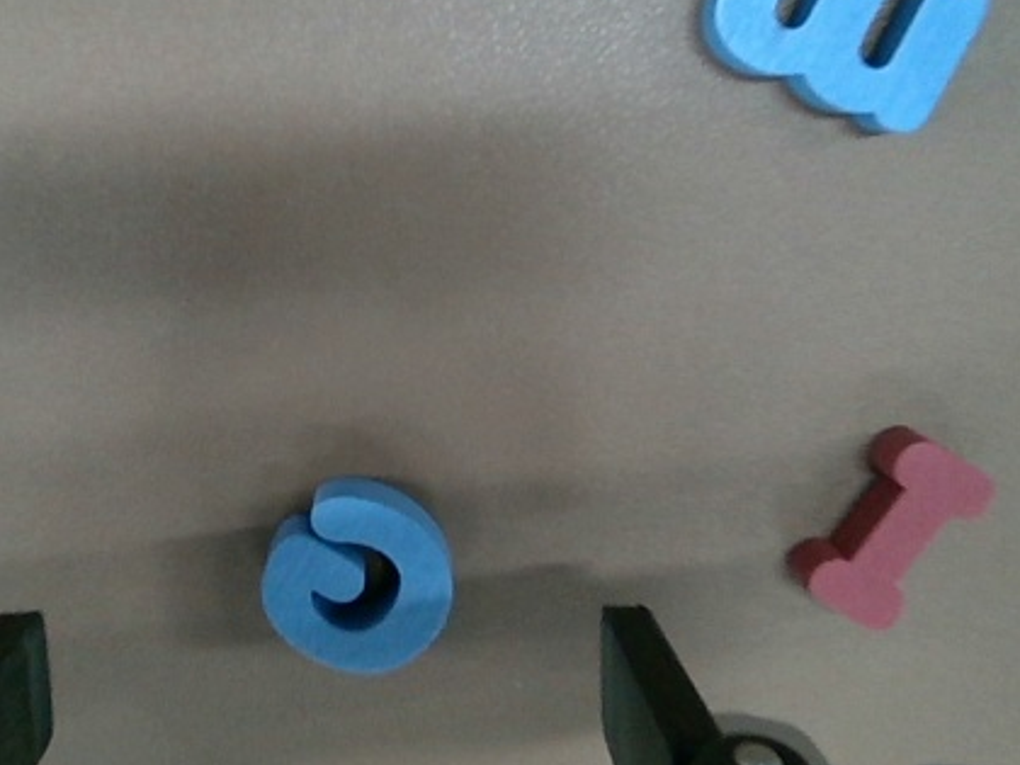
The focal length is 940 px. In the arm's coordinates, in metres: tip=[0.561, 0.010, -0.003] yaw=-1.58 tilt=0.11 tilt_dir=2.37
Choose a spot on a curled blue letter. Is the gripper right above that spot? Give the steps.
Curled blue letter: pixel (353, 618)
Spot straight below the gripper: (327, 625)
Offset right in the image ~ 0.005 m
Offset up in the image ~ 0.000 m
Image right, in the arm's axes = (cos(yaw), sin(yaw)) = (cos(-1.58), sin(-1.58)) = (-0.009, -1.000)
Image up, in the arm's axes = (-sin(yaw), cos(yaw)) = (1.000, -0.009)
Move = offset right * image right + offset up * image up = 0.005 * (-0.009, -1.000) + 0.000 * (1.000, -0.009) = (0.000, -0.005) m
New position = tip + move = (0.561, 0.010) + (0.000, -0.005) = (0.561, 0.005) m
Length of the move = sqrt(0.000**2 + (-0.005)**2) = 0.005 m
Lined up (within 0.02 m)? 0.005 < 0.02, so yes
